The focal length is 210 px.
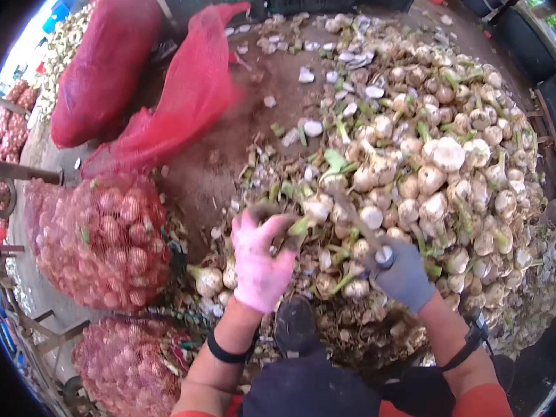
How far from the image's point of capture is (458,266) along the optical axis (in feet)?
0.973

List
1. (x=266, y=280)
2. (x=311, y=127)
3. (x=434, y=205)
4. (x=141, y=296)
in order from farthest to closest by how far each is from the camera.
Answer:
(x=311, y=127)
(x=141, y=296)
(x=434, y=205)
(x=266, y=280)

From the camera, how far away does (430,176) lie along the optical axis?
0.967 ft

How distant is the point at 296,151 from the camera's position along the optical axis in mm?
481

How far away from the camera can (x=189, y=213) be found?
50.2 cm

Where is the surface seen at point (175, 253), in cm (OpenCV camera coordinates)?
(-25.5, 11.0, 47.6)

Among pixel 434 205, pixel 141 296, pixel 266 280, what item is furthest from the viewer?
pixel 141 296

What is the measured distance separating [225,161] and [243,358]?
420 millimetres

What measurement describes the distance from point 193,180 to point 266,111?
0.816 ft

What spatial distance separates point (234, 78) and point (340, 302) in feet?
2.112

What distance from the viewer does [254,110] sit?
1.626 ft

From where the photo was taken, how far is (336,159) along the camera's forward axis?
420 millimetres

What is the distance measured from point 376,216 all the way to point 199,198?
401 mm

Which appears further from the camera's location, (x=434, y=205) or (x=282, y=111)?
(x=282, y=111)

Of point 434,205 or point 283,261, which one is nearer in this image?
point 283,261

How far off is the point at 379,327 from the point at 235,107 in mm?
655

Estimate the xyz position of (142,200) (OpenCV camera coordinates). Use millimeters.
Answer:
(-286, -16, 382)

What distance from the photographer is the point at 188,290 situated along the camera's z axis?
481mm

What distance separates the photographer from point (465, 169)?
0.838ft

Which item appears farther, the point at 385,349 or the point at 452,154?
the point at 385,349

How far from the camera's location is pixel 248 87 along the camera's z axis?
499 millimetres

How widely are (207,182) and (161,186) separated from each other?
0.150 m

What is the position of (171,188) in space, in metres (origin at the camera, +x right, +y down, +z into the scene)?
(-0.281, -0.051, 0.508)
